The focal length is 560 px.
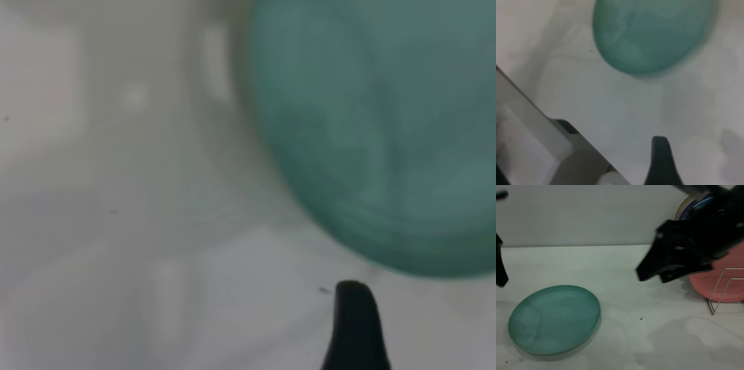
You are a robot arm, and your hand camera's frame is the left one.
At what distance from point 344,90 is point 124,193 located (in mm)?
109

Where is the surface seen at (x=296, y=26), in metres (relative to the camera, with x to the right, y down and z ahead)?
(0.021, -0.069, 0.244)

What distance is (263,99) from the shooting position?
245 millimetres

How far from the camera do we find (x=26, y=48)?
0.753 ft

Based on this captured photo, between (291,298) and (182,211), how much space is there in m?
0.070

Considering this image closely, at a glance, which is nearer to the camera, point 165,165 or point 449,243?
point 165,165

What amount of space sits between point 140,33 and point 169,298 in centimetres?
12.0

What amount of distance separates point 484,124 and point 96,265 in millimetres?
195

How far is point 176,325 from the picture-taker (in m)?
0.269

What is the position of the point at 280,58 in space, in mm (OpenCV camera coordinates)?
(14, -55, 245)

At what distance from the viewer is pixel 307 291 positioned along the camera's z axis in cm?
27.8

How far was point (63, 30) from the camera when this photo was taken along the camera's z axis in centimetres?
23.0

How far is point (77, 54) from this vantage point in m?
0.233

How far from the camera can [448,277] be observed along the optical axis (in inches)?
10.96

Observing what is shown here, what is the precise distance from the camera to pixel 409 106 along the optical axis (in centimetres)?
26.4

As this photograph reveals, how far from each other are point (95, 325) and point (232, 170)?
95mm

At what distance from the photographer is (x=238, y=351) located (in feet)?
0.915

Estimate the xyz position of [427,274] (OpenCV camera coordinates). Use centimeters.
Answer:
(8.9, 4.4, 27.6)

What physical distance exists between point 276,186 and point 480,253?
0.371 feet
